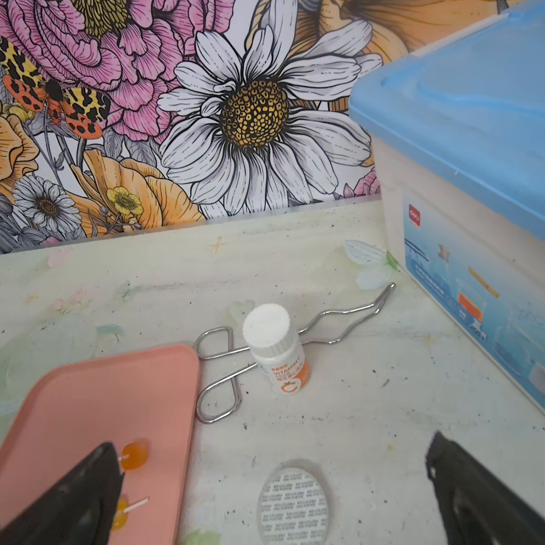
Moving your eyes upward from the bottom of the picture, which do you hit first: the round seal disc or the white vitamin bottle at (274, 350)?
The round seal disc
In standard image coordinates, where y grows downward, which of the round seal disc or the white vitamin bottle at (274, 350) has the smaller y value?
The white vitamin bottle
